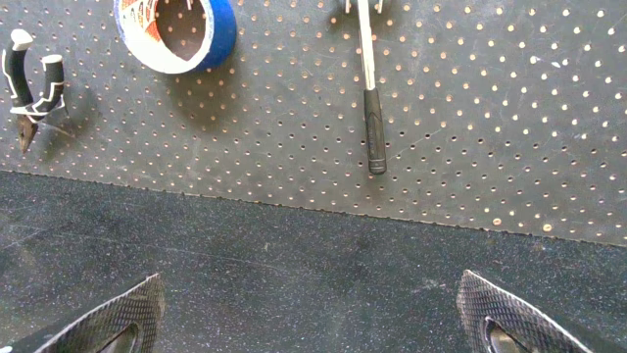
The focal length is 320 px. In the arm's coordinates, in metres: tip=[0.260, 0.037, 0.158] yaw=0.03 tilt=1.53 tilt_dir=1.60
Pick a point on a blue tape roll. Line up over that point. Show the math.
Blue tape roll: pixel (176, 31)
Spot straight below the gripper: below the image
Offset right in the image ≈ -0.144 m
Offset up in the image ≈ 0.282 m
Image right, in the arm's axes = (cos(yaw), sin(yaw)) = (cos(0.03), sin(0.03)) = (1.000, 0.030)
Image up, in the arm's axes = (-sin(yaw), cos(yaw)) = (-0.030, 1.000)
Move = offset right · image right + offset up · image up = -0.144 · (1.000, 0.030) + 0.282 · (-0.030, 1.000) = (-0.152, 0.278) m
Target = tip + move = (0.260, 0.037) + (-0.152, 0.278) = (0.108, 0.315) m
Length of the move = √((-0.152)² + 0.278²) = 0.317 m
Lined up to begin with (within 0.02 m)? 0.317 ≥ 0.02, so no
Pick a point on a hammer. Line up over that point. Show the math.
Hammer: pixel (368, 88)
Spot straight below the gripper: below the image
Offset right in the image ≈ 0.050 m
Offset up in the image ≈ 0.241 m
Image right, in the arm's axes = (cos(yaw), sin(yaw)) = (cos(0.03), sin(0.03)) = (1.000, 0.030)
Image up, in the arm's axes = (-sin(yaw), cos(yaw)) = (-0.030, 1.000)
Move = offset right · image right + offset up · image up = 0.050 · (1.000, 0.030) + 0.241 · (-0.030, 1.000) = (0.043, 0.242) m
Target = tip + move = (0.260, 0.037) + (0.043, 0.242) = (0.303, 0.279) m
Length of the move = √(0.043² + 0.242²) = 0.246 m
Lined up to begin with (within 0.02 m)? 0.246 ≥ 0.02, so no
